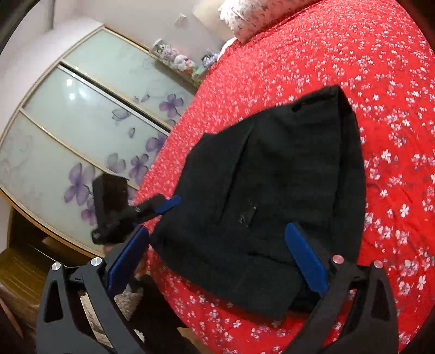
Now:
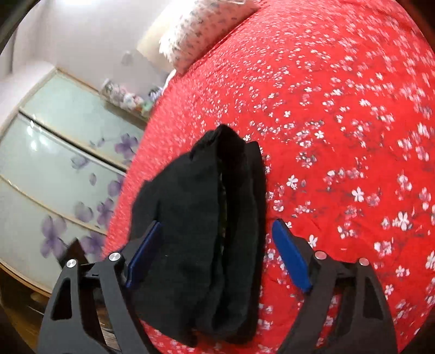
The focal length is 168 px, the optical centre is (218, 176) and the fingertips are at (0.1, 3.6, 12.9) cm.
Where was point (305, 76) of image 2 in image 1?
[388, 71]
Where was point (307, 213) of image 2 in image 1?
[400, 184]
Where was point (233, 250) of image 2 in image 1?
[342, 208]
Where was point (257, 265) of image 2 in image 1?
[359, 226]
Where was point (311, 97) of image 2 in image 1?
[396, 90]
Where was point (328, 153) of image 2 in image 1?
[414, 139]
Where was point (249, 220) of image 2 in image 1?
[357, 181]
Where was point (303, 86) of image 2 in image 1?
[388, 78]
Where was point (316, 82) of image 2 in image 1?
[398, 79]
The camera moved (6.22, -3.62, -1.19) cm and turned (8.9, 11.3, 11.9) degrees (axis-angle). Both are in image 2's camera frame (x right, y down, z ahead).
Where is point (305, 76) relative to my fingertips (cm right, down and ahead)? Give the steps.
In image 1: (388, 71)
Lens distortion: too large to triangulate
Depth by eye ≈ 17.5 cm
Right of the camera ≈ 11.8 cm
Down from the camera ≈ -13.4 cm
Offset = (right, down, depth) - fingertips = (11.8, -13.4, 17.5) - (0.1, 3.6, 12.9) = (11.7, -17.0, 4.6) cm
Would the fingertips close on that exact spot? no
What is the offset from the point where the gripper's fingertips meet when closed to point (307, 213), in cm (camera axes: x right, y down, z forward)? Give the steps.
In image 1: (400, 184)
Lens distortion: too large to triangulate
Depth by eye ≈ 11.0 cm
Right of the camera ≈ 6.6 cm
Down from the camera ≈ 2.7 cm
Offset = (right, down, depth) - fingertips = (6.6, 2.7, 11.0) - (0.1, 3.6, 12.9) = (6.5, -0.9, -1.9) cm
Would the fingertips close on that exact spot? no
